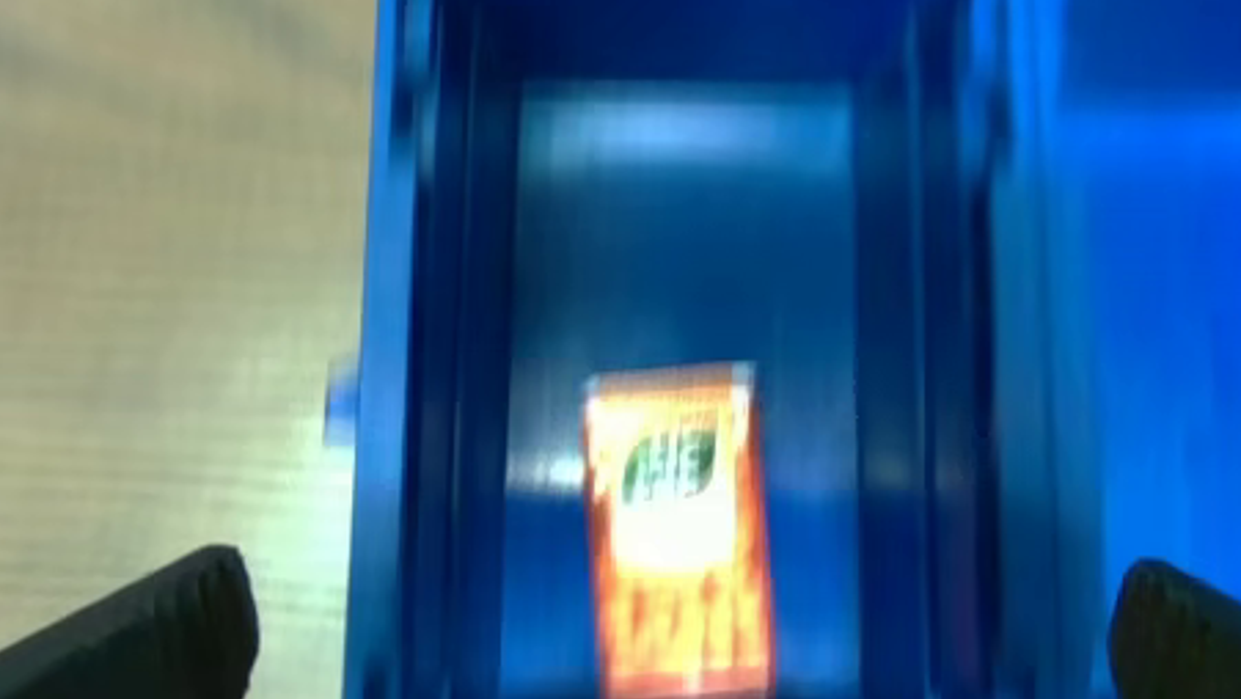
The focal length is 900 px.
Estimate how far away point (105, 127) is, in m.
0.22
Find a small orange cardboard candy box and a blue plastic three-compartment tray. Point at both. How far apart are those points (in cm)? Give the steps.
Small orange cardboard candy box: at (681, 535), depth ≈ 15.6 cm
Blue plastic three-compartment tray: at (422, 199), depth ≈ 13.4 cm
Offset in the image plane ≈ 6.9 cm
Depth offset = 15.6 - 13.4 = 2.2 cm
Straight-line distance = √(offset in the image plane² + depth offset²) = √(6.9² + 2.2²) = 7.2 cm
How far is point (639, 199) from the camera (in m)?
0.21
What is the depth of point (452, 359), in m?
0.15
